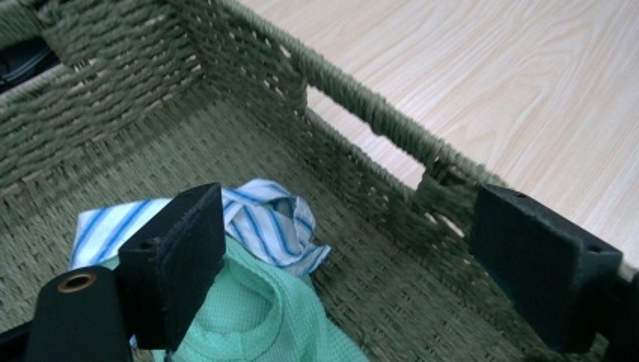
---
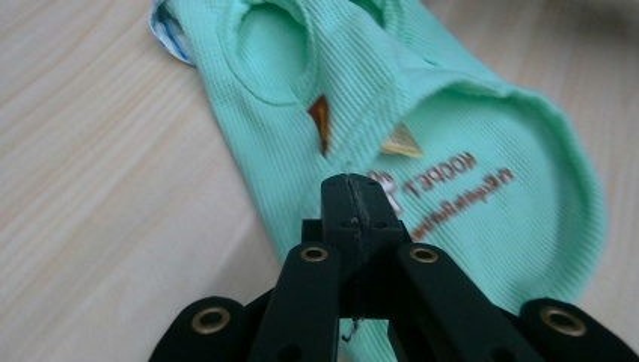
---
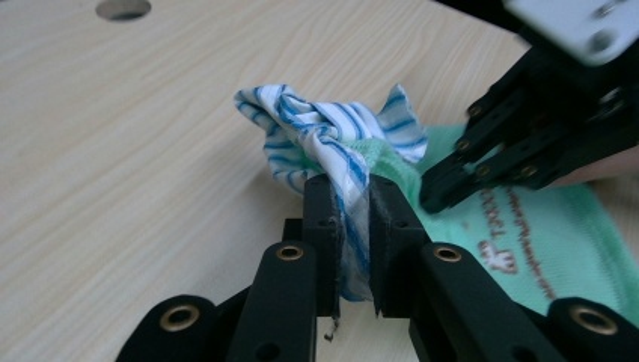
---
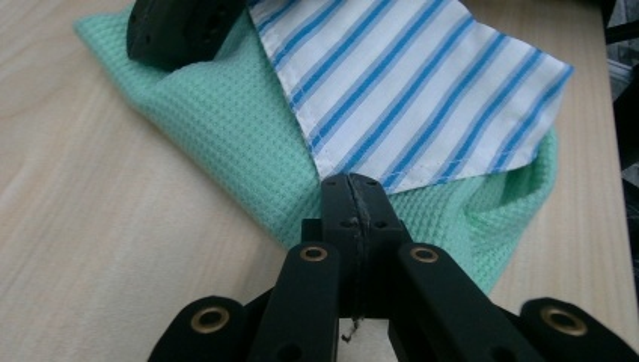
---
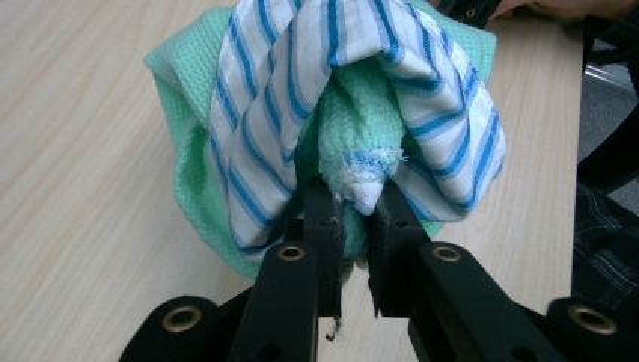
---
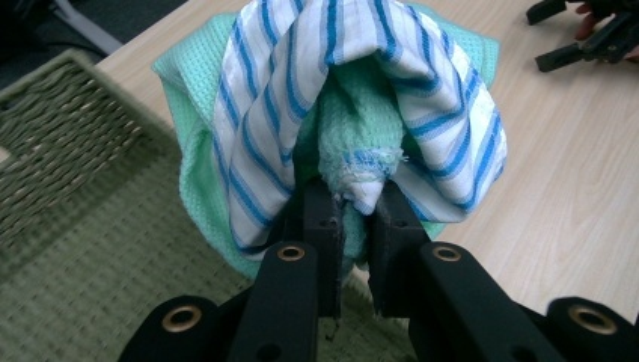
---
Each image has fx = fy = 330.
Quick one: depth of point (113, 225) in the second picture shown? Roughly 146 millimeters from the viewpoint.
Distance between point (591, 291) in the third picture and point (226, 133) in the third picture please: Looks like 256 millimeters.
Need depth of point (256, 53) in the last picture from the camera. I'd estimate 97 millimeters.
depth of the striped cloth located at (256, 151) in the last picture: I'd say 90 millimeters.
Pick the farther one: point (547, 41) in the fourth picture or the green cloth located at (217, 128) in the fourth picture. Point (547, 41) in the fourth picture, I'd say.
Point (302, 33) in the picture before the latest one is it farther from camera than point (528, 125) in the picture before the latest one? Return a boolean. False
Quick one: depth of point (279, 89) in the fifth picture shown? 82 millimeters.
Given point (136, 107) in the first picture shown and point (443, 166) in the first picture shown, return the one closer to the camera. Point (443, 166) in the first picture shown is in front.
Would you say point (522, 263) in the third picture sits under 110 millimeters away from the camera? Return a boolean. False
